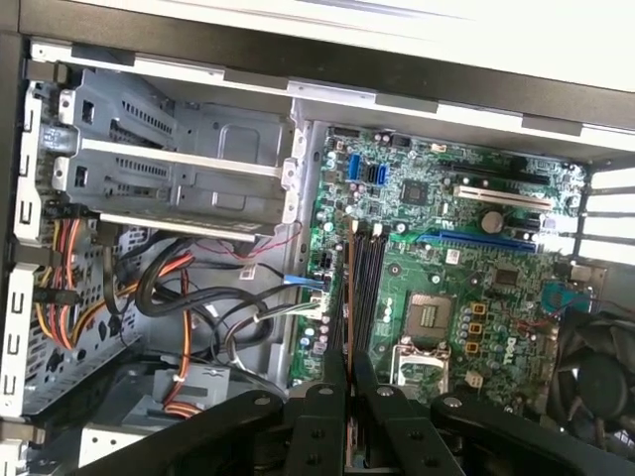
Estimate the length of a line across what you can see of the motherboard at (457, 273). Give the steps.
Real size ≈ 24.5 cm
Opposite edges: (311, 254), (591, 292)
Size in pixels = √((591 − 311)² + (292 − 254)²) = 283 px
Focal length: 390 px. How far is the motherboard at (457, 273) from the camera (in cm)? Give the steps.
Distance from the camera = focal length × real size ÷ size in pixels = 390 × 24.5 ÷ 283 = 33.8 cm
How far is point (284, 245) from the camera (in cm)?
36.5
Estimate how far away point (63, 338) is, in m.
0.22
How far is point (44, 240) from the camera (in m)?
0.21
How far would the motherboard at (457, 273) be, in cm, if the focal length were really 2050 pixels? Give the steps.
Distance from the camera = focal length × real size ÷ size in pixels = 2050 × 24.5 ÷ 283 = 177.5 cm
